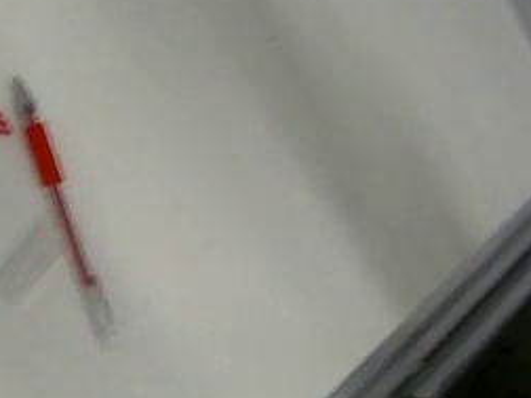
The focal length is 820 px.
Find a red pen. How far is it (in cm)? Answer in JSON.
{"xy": [41, 148], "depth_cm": 38.3}
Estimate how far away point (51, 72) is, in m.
0.399
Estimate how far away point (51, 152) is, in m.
0.385
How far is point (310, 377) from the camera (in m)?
0.459
